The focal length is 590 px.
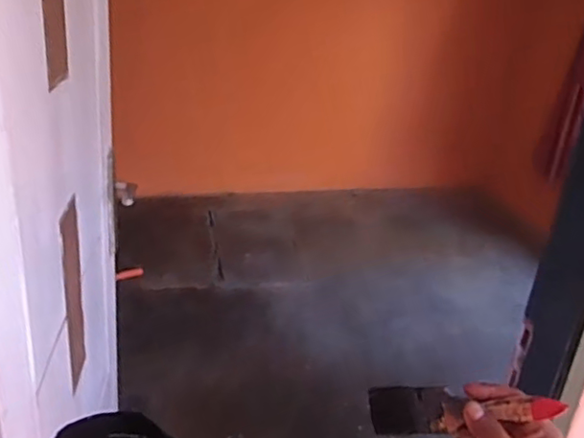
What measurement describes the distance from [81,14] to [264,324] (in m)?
1.53

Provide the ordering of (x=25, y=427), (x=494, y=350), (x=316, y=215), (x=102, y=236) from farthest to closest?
(x=316, y=215) > (x=494, y=350) > (x=102, y=236) > (x=25, y=427)

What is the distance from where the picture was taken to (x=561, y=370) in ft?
2.55

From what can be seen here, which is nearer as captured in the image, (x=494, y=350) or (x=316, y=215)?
(x=494, y=350)

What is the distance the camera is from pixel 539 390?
81.3 cm

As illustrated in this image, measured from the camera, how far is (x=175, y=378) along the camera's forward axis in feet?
6.71

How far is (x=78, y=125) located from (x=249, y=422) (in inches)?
51.66

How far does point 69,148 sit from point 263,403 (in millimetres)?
1378

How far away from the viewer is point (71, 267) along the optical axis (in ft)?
3.31

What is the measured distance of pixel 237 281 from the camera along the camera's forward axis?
2627 mm

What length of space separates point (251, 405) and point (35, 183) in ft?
4.79

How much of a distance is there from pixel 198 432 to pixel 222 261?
959 millimetres

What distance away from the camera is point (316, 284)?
264.7 cm

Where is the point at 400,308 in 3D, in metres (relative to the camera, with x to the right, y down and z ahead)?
(0.460, 0.378, 2.460)

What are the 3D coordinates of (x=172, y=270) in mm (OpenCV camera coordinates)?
(-531, 231, 2662)

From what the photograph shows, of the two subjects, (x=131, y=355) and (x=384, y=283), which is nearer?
(x=131, y=355)

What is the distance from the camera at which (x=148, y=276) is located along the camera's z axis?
8.521 feet

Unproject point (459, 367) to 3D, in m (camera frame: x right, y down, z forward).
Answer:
(0.577, 0.511, 1.985)

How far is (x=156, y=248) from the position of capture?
9.155 feet

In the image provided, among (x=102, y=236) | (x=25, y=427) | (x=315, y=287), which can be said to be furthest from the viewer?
(x=315, y=287)

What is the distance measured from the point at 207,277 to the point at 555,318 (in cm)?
201.3

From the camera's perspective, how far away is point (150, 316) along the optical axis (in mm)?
2171

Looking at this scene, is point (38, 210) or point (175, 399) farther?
point (175, 399)
